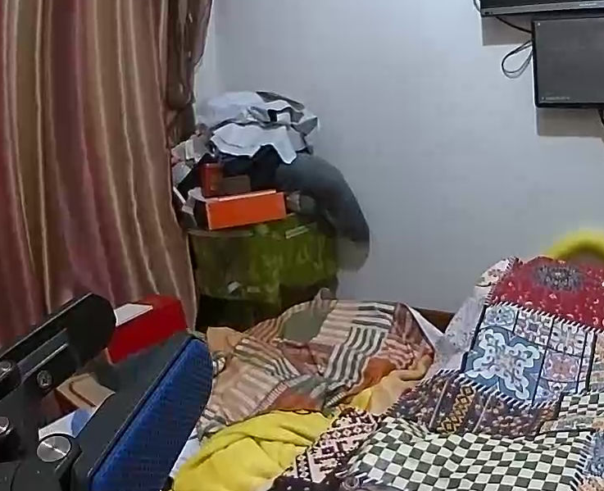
please estimate depth for the point at (x=156, y=185)
Roughly is fine.
Answer:
about 2.0 m
How far into the scene is the point at (x=346, y=216), counting from the camera? Roughly is fine.
Answer:
about 1.9 m
Give me the depth of the point at (x=527, y=222). Roughly is fine.
Answer:
about 1.6 m
Need depth of the point at (x=10, y=9) from the camera. Roughly is fine.
Answer:
about 1.5 m
The point at (x=589, y=10) — depth? Roughly is fine.
Answer:
about 1.2 m
